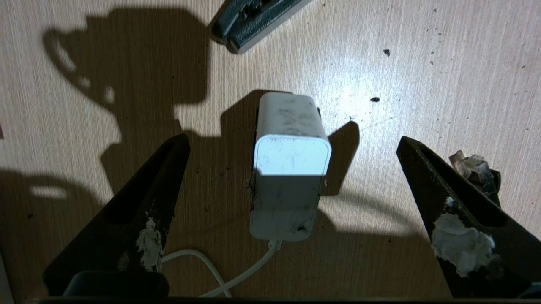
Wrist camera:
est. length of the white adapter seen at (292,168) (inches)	2.6
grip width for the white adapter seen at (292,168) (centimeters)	2.8
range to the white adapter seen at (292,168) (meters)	0.103
